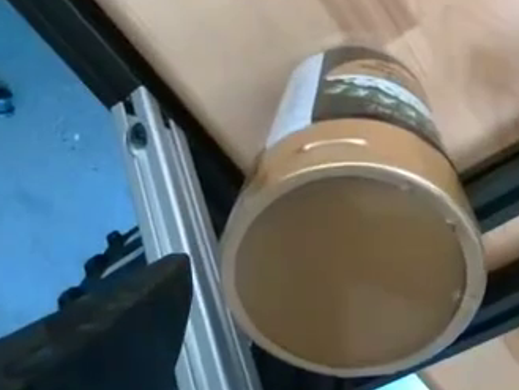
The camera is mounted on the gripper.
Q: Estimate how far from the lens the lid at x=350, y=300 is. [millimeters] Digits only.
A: 127
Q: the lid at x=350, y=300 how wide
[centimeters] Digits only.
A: 5.8
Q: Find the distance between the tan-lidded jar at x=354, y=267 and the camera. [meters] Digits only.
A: 0.122
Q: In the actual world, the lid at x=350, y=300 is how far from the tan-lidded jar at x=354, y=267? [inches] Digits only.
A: 0.4
